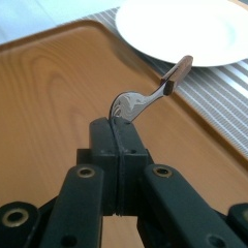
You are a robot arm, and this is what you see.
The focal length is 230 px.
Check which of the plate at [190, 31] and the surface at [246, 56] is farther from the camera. the plate at [190, 31]
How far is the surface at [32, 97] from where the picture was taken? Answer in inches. 11.0 in
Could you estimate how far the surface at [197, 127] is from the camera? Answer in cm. 27.3 cm
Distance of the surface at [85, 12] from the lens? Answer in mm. 420 mm
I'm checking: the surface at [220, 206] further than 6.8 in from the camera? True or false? true
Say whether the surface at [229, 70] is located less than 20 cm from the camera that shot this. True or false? false
